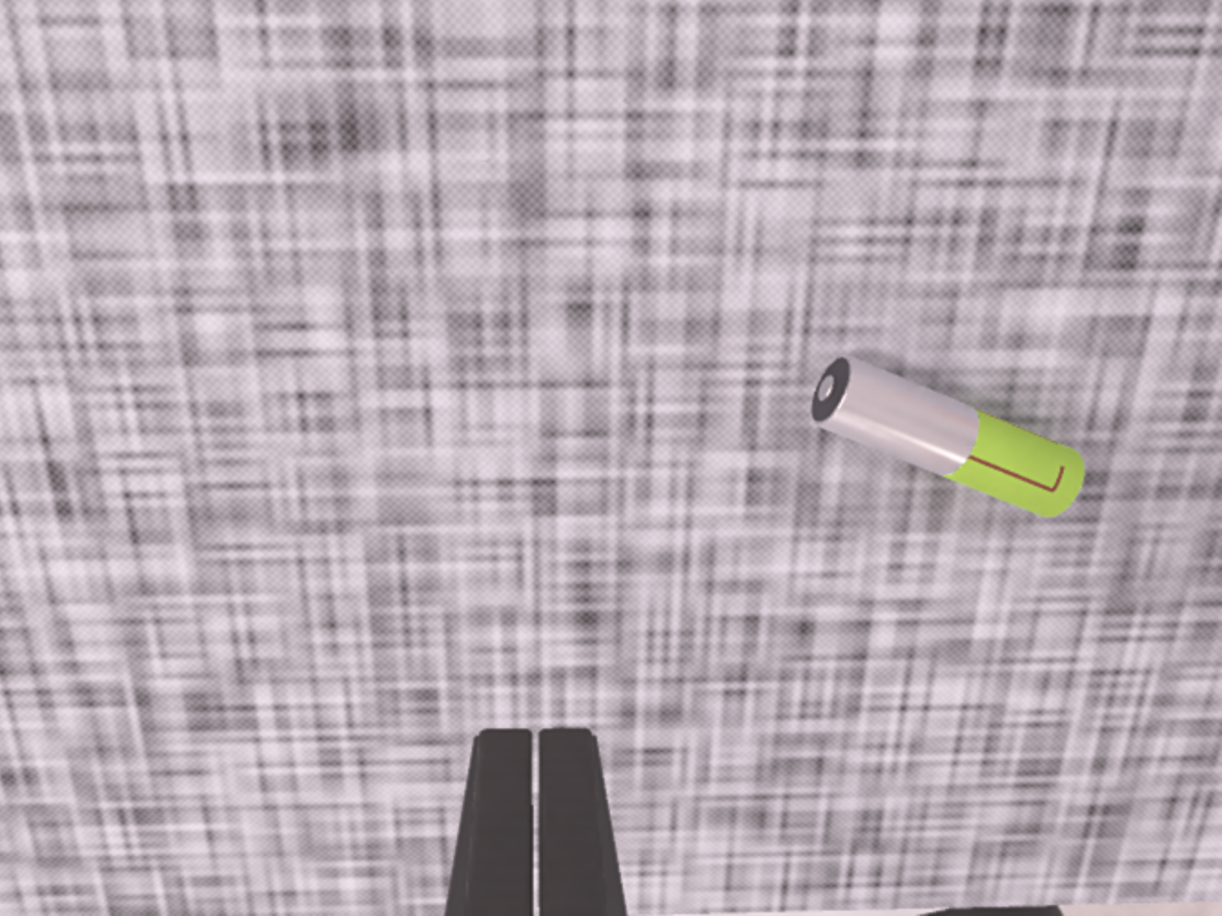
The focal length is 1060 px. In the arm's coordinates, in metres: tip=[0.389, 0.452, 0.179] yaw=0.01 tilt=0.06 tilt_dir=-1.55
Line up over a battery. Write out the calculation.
Battery: at (946, 437)
Going straight down, the gripper lands at: (534, 447)
Error right in the image ≈ 0.096 m
Error up in the image ≈ 0.009 m
Image right, in the arm's axes = (cos(yaw), sin(yaw)) = (cos(0.01), sin(0.01)) = (1.000, 0.010)
Image up, in the arm's axes = (-sin(yaw), cos(yaw)) = (-0.010, 1.000)
Move = error right * image right + error up * image up = 0.096 * (1.000, 0.010) + 0.009 * (-0.010, 1.000) = (0.096, 0.010) m
New position = tip + move = (0.389, 0.452) + (0.096, 0.010) = (0.485, 0.462) m
Length of the move = sqrt(0.096^2 + 0.010^2) = 0.097 m
Lined up to begin with (within 0.02 m)? 0.097 >= 0.02, so no
